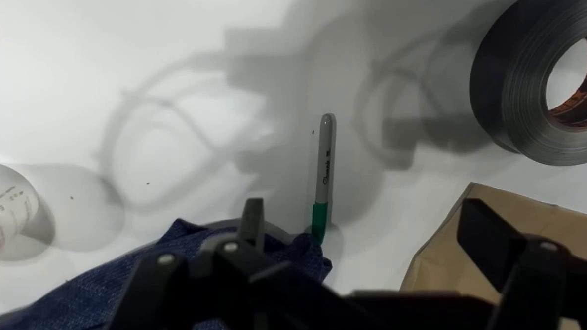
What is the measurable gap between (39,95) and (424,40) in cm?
31.7

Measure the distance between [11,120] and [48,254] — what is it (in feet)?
0.45

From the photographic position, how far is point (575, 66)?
319 millimetres

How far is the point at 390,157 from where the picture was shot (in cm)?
34.8

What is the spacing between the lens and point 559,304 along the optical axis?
0.08m

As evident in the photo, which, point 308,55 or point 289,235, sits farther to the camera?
point 289,235

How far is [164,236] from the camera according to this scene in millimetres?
352

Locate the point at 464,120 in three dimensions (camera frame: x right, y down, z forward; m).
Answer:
(0.159, -0.041, 0.338)

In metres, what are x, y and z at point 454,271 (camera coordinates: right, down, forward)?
(0.179, 0.119, 0.401)

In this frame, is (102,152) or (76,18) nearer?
(76,18)

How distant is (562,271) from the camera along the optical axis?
0.10 metres

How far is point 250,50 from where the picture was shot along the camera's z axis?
11.53 inches

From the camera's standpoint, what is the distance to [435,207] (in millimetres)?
379

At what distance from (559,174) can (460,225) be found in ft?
0.97

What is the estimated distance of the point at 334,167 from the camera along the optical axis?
347mm

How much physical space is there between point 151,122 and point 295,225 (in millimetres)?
168

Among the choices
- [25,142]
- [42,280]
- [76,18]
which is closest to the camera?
[76,18]
